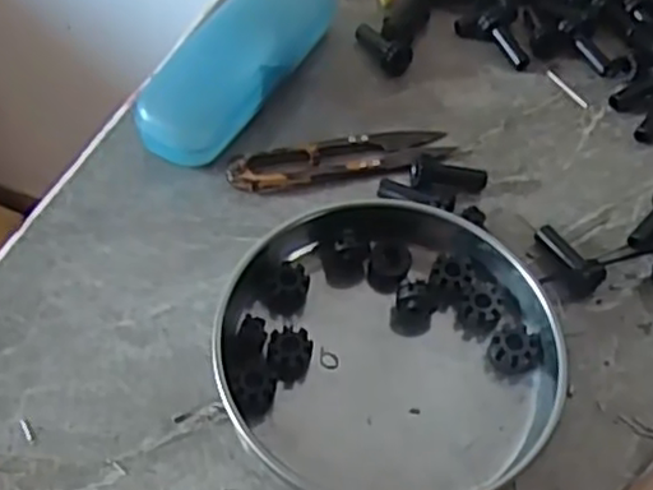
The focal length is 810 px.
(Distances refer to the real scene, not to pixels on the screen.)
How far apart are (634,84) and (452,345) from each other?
210 mm

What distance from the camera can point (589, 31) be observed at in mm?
498

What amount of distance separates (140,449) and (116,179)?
0.471 feet

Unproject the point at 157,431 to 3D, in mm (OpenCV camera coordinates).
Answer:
(-68, 75, 325)

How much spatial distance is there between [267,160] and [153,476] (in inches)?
6.58

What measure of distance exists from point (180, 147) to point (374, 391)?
5.96 inches

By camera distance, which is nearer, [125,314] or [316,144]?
[125,314]

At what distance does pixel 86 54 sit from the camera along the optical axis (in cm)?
98.2

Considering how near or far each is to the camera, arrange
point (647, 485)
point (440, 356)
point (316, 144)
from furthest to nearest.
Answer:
point (316, 144) > point (440, 356) > point (647, 485)

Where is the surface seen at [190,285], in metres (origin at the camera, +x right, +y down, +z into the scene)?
(-0.062, 0.018, 0.368)

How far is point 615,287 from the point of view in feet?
1.271

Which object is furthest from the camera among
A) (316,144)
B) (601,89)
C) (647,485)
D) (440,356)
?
(601,89)

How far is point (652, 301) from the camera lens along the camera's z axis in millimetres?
384

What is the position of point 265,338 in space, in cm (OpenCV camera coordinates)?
(-2.5, 3.9, 33.7)

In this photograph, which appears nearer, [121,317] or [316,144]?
[121,317]

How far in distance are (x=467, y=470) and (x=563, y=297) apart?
0.106 metres

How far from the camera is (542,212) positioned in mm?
413

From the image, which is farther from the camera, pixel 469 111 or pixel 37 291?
pixel 469 111

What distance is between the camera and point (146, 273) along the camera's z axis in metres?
0.370

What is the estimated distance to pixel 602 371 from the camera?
0.358 metres

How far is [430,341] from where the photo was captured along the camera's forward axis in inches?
14.37

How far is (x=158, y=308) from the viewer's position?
0.360 m

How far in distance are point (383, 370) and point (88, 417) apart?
0.124m
